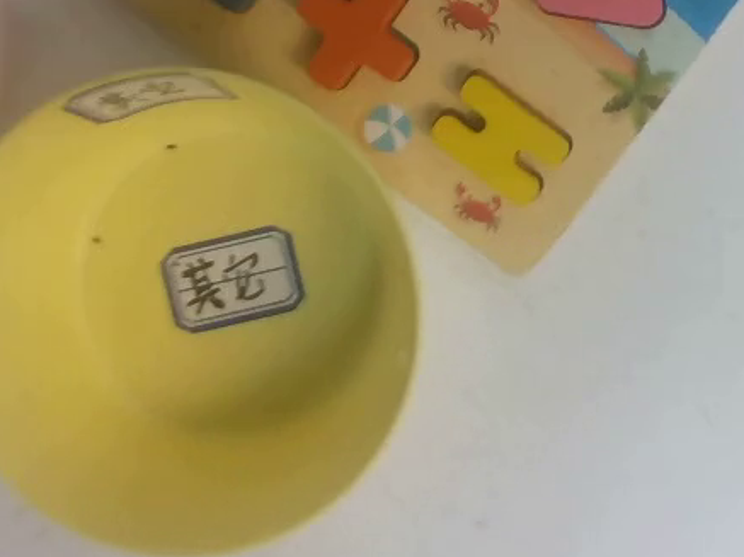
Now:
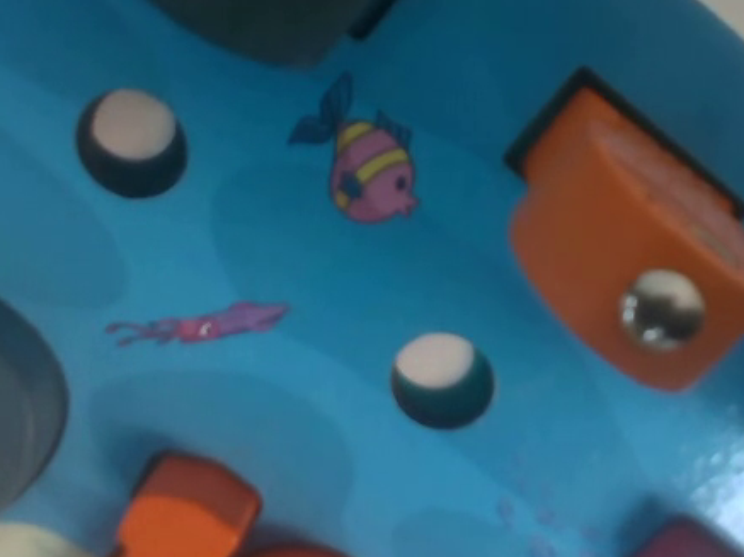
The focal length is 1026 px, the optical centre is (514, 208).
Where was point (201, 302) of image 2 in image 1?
out of view
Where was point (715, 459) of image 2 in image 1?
out of view
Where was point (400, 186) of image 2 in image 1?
out of view
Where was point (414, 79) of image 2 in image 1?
out of view
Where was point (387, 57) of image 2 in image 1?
out of view
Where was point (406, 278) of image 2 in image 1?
out of view
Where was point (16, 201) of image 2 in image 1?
out of view
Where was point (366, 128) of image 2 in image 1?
out of view
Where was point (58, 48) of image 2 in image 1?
out of view
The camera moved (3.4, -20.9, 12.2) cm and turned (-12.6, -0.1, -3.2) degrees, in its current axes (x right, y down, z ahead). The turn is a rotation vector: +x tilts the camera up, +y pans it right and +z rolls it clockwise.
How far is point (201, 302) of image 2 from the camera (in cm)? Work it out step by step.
In image 1: out of view, so can't triangulate
Estimated depth: about 12.6 cm
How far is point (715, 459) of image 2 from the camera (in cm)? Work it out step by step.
In image 1: out of view, so can't triangulate
Estimated depth: about 12.7 cm
